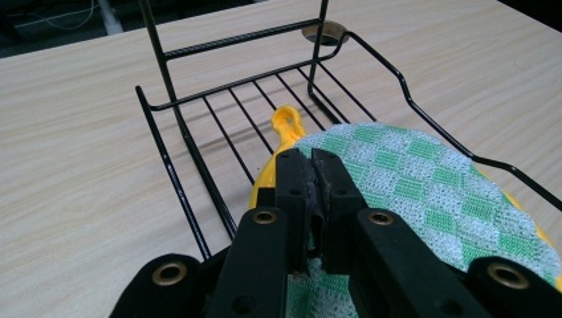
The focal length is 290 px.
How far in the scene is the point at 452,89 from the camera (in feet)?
0.82

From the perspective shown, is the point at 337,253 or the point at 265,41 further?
the point at 265,41

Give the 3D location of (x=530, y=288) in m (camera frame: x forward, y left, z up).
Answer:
(0.054, -0.047, -0.024)

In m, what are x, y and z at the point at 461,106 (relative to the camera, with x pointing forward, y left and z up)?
(0.238, -0.151, 0.044)

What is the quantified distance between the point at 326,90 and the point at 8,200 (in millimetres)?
226

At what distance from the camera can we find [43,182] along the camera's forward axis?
177 millimetres

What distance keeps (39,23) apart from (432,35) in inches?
66.36

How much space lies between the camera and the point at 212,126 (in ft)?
0.69

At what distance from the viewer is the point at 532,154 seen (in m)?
0.21

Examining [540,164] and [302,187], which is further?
[540,164]

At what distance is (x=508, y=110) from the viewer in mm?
239

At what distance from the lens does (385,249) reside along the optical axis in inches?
2.40

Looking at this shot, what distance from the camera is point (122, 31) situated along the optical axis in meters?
1.29

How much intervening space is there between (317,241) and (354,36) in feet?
0.51

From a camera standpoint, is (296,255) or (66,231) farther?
(66,231)

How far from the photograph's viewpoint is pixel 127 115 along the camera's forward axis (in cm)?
21.3

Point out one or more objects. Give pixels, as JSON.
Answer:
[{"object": "cloth", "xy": [426, 186]}, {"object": "dish", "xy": [282, 141]}]

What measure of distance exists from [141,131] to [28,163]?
0.07 m
